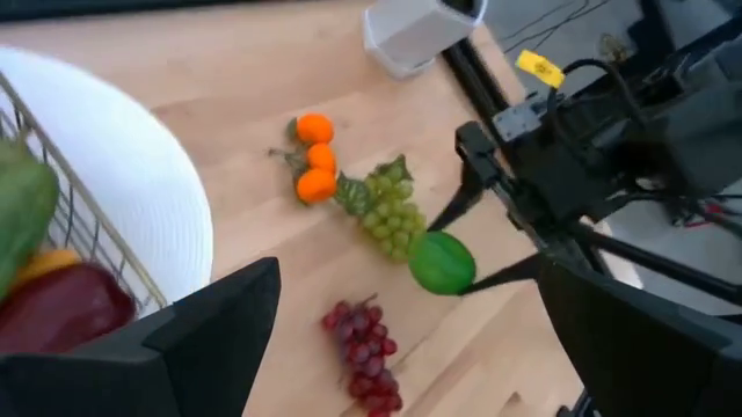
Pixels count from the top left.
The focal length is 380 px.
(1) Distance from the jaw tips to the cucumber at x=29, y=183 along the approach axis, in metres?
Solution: 0.119m
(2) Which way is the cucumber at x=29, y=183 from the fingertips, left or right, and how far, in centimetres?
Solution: Left: 21.8cm
